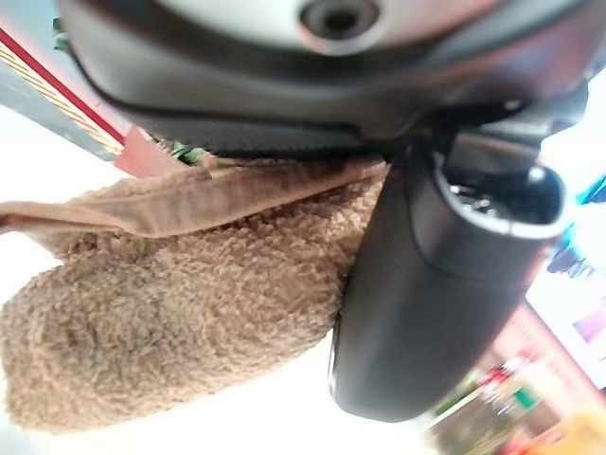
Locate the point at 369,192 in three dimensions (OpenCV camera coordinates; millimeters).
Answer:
(16, -14, 89)

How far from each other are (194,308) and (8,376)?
0.062 m

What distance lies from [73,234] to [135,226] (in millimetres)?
30

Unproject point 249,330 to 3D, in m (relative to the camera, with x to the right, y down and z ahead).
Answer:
(-0.019, 0.026, 0.082)

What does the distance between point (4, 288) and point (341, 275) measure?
0.729 feet

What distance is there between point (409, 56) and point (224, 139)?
41mm

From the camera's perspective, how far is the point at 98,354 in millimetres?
87

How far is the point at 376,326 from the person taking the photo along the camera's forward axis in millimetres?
65

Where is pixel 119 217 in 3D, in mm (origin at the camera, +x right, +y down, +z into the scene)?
(-62, -7, 89)

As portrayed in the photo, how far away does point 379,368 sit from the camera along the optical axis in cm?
6.9

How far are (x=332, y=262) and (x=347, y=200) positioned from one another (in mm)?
20

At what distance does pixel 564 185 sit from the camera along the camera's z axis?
5.6cm

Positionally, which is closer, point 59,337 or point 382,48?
point 382,48

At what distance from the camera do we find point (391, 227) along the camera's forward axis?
0.059 meters

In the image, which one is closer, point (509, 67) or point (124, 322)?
point (509, 67)

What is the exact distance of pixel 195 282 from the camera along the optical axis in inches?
3.45

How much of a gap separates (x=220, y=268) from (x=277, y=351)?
0.030 meters

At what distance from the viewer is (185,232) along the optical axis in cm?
9.1

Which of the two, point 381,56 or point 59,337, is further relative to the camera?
point 59,337

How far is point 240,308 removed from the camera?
0.271 feet

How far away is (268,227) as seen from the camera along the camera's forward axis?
8.8cm
